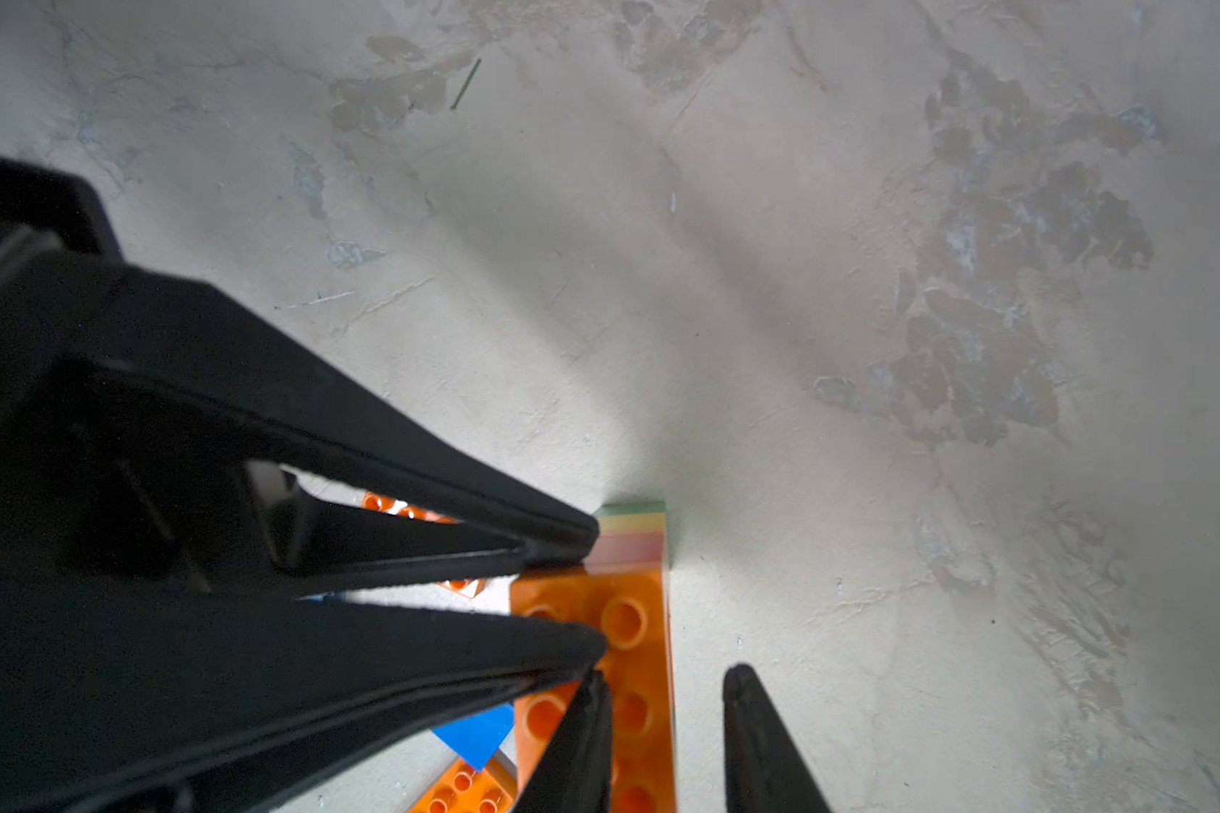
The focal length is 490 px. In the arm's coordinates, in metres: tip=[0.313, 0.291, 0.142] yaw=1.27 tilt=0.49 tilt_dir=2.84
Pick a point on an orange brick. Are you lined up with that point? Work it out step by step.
Orange brick: at (467, 800)
Spot straight below the gripper: (672, 685)
Error right in the image ≈ -0.092 m
Error up in the image ≈ -0.110 m
Image right, in the arm's axes = (cos(yaw), sin(yaw)) = (cos(1.27), sin(1.27)) = (0.296, 0.955)
Image up, in the arm's axes = (-sin(yaw), cos(yaw)) = (-0.955, 0.296)
Move = error right × image right + error up × image up = -0.092 × (0.296, 0.955) + (-0.110) × (-0.955, 0.296) = (0.078, -0.120) m
New position = tip + move = (0.313, 0.291) + (0.078, -0.120) = (0.391, 0.171) m
Length of the move = √(0.078² + (-0.120)²) = 0.143 m
Lined up (within 0.02 m)? 0.143 ≥ 0.02, so no
